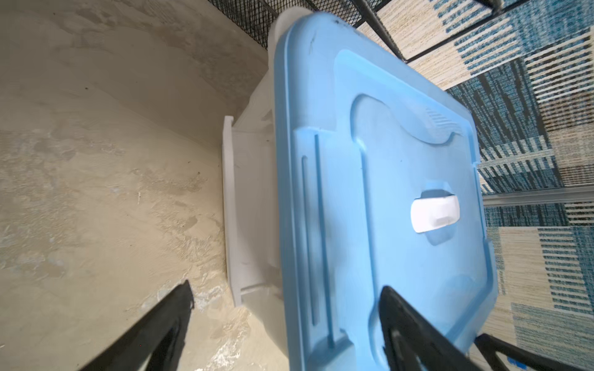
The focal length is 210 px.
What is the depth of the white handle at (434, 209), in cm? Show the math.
Actual size ≈ 2.5 cm
Edge pixels: (433, 198), (436, 228)
Size in pixels = √((436 − 433)² + (228 − 198)²) = 30 px
Distance = focal length × actual size / size in pixels = 210 × 2.5 / 30 = 17.5 cm
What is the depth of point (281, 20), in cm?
12.2
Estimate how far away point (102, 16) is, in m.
0.219
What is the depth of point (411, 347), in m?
0.071
